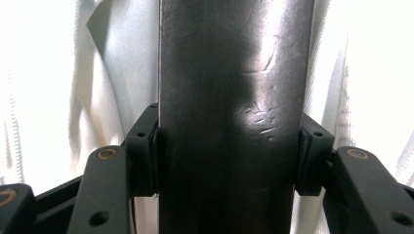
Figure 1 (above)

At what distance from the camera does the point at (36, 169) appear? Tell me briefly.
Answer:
98 mm or so.
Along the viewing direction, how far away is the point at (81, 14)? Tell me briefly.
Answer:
94 mm from the camera.
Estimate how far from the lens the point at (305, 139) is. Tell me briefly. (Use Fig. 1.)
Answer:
Roughly 74 mm from the viewpoint.
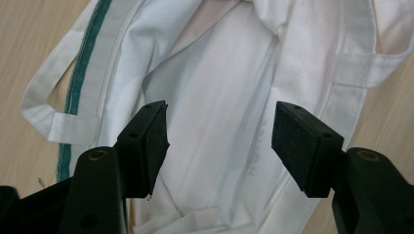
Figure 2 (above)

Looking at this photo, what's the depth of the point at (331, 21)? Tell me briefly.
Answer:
Maybe 174 mm.
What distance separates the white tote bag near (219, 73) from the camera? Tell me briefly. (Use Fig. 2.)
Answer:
About 229 mm.
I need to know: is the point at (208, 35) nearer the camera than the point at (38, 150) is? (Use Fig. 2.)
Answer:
yes
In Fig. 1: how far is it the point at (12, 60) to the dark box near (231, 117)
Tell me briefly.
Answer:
That's roughly 92 mm.
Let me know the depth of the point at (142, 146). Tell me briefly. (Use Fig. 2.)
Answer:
77 mm or so.
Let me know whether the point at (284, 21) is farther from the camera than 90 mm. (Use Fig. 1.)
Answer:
no
